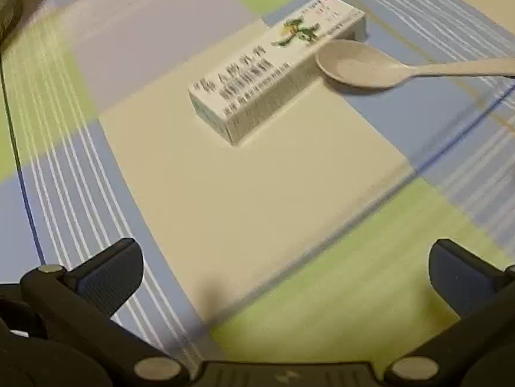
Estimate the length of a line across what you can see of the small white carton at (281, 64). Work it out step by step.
True span ≈ 4.3 cm
Edges: (260, 37), (301, 89)
Span in the image = √((301 − 260)² + (89 − 37)²) = 66 px
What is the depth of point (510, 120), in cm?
25.7
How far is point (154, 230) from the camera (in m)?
0.24
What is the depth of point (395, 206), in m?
0.23
